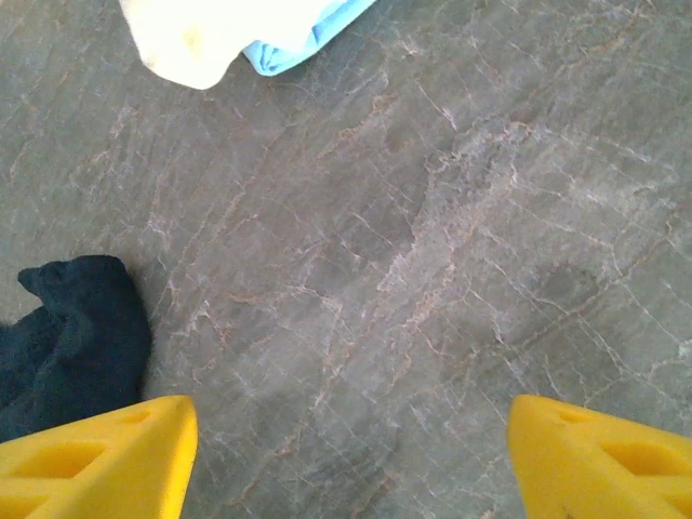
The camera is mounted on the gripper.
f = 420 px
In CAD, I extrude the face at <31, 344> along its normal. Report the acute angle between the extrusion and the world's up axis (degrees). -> 4°
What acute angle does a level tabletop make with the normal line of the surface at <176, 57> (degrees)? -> 16°
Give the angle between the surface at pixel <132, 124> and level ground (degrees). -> 0°
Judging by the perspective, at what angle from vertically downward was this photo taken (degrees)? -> 27°
